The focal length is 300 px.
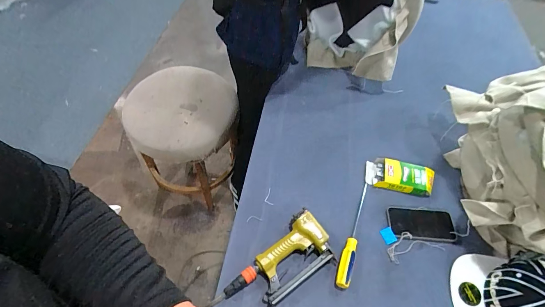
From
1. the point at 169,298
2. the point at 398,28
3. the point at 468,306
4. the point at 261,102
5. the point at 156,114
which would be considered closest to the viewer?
the point at 169,298

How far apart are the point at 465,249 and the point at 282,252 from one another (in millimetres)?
448

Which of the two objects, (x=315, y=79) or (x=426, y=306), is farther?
(x=315, y=79)

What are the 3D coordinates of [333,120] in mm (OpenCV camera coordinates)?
(191, -106, 950)

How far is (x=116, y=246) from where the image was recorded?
1.062ft

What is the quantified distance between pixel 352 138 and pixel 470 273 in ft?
1.464

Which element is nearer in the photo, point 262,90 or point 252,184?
point 252,184

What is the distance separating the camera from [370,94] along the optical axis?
1002mm

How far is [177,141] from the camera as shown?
1.109 meters

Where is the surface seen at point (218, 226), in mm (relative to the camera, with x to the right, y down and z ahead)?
(-283, 378, 1562)

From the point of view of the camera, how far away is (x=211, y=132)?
3.819 ft

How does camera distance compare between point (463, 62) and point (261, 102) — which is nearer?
point (463, 62)

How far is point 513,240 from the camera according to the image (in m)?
0.688

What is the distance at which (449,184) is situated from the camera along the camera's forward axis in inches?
32.10

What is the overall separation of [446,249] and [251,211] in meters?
0.483

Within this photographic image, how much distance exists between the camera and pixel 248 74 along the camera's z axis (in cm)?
121.0

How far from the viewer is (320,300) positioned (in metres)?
0.649

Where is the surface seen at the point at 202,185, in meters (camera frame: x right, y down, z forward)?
(-0.338, 0.154, 1.452)

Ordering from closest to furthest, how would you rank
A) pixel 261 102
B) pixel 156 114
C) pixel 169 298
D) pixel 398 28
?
pixel 169 298 < pixel 398 28 < pixel 156 114 < pixel 261 102

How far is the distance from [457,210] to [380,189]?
0.643ft

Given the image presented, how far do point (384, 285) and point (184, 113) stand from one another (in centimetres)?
92.7

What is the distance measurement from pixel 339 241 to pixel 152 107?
0.900 metres

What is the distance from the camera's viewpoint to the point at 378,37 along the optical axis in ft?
2.833
